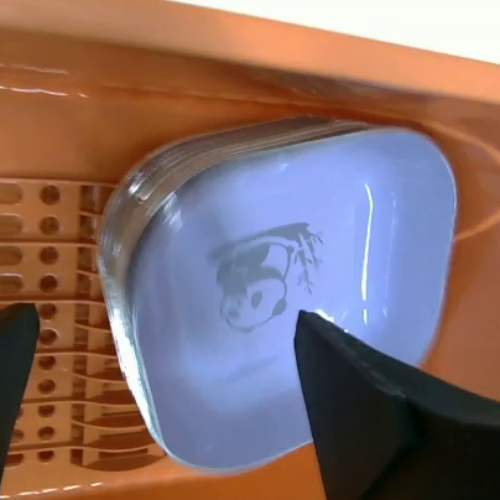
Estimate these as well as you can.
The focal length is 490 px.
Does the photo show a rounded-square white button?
no
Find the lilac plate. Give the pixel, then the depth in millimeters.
(281, 291), 221 millimeters
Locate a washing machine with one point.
I don't see a washing machine.
